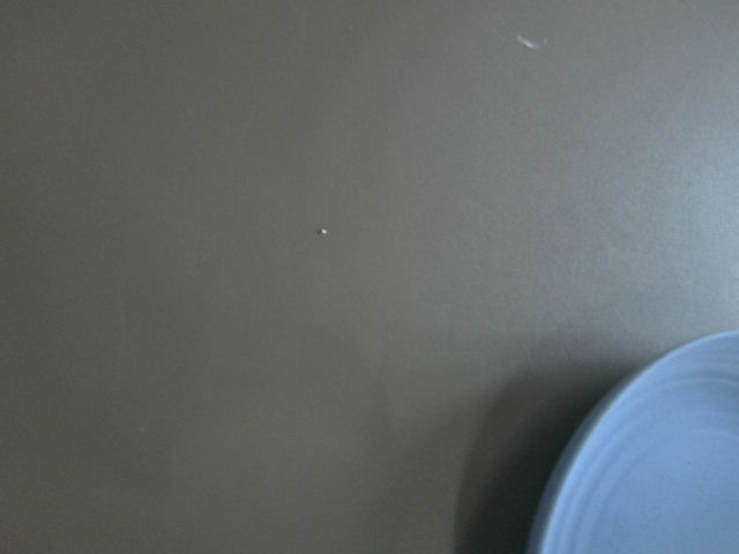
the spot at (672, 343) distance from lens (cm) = 24.7
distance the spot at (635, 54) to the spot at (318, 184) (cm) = 17.1
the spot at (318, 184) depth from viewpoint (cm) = 20.3
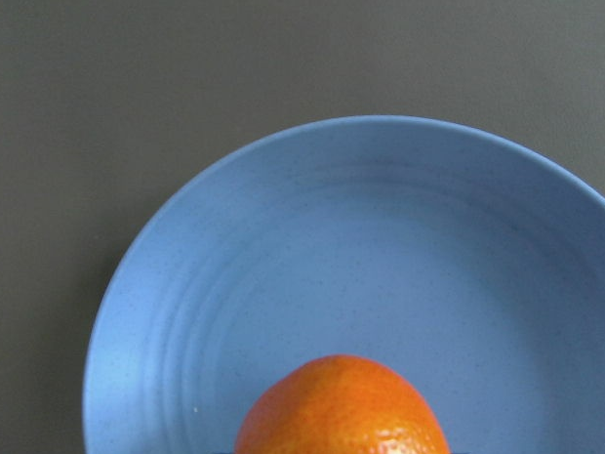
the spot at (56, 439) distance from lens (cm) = 21.8
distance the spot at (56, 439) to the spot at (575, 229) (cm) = 24.5
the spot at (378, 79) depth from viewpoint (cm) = 18.7
